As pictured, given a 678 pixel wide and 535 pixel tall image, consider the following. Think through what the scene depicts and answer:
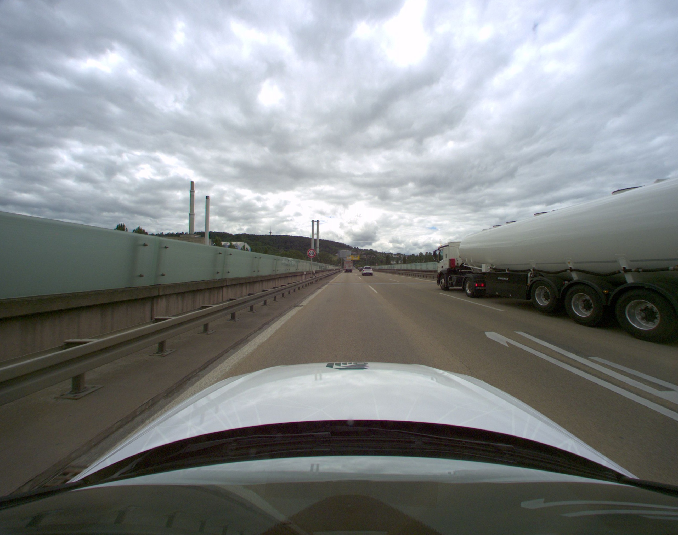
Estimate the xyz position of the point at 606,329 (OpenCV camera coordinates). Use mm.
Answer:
(6085, 1453, 5868)

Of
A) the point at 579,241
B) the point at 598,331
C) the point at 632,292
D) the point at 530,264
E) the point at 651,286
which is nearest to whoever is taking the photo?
the point at 651,286

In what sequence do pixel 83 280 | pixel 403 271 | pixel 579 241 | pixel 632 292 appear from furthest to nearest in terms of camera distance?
pixel 403 271
pixel 579 241
pixel 632 292
pixel 83 280

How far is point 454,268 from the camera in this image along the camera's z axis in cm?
1451

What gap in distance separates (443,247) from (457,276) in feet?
8.88

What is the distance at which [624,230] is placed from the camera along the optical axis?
5545 millimetres

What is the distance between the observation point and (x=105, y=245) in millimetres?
4273

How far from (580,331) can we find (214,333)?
8.36m

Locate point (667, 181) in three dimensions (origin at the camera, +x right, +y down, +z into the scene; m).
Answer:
(6.61, -1.71, 5.19)

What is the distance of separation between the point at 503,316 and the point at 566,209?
3.62 metres

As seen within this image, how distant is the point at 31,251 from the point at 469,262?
15.2 metres

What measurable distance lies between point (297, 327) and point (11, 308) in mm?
4608

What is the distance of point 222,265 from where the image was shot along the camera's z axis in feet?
26.7

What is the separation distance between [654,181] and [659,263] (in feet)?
6.78

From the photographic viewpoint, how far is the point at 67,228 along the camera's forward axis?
3.65 m

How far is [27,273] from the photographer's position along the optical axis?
3.25 metres

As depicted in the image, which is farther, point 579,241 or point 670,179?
point 579,241

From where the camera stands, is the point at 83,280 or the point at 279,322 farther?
the point at 279,322

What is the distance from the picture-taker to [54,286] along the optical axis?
11.7ft

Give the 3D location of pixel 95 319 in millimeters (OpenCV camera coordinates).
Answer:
(-4022, 851, 4117)

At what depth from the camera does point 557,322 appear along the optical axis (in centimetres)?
683

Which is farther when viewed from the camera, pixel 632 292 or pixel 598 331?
pixel 598 331

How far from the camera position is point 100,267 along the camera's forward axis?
415 cm
